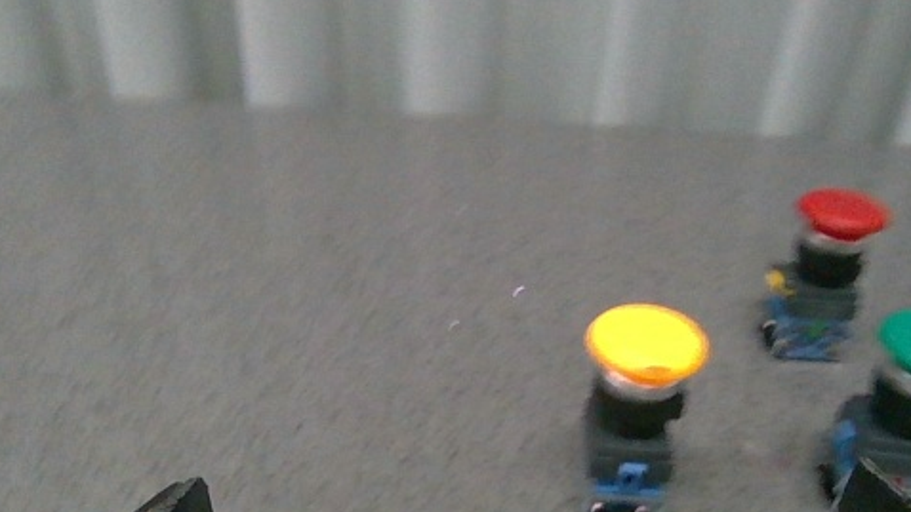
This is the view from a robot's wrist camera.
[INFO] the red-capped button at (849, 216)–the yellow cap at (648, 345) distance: 144 millimeters
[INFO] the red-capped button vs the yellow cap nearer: the yellow cap
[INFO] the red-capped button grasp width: 35 millimeters
